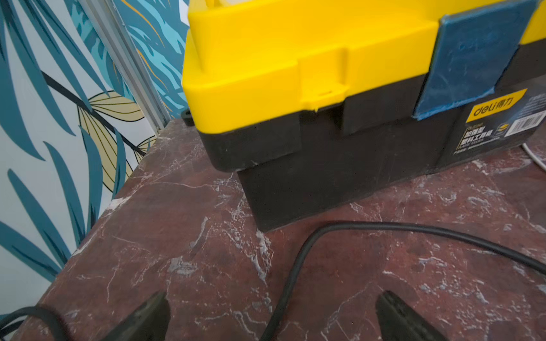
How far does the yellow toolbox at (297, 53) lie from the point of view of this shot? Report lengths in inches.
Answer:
4.5 in.
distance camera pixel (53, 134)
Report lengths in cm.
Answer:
28.0 cm.
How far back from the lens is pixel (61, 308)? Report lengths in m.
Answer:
0.195 m.
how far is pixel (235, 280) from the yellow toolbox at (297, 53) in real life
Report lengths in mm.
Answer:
173 mm.
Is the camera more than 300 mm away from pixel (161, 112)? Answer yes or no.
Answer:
Yes.
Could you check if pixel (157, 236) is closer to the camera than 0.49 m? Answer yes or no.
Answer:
Yes.
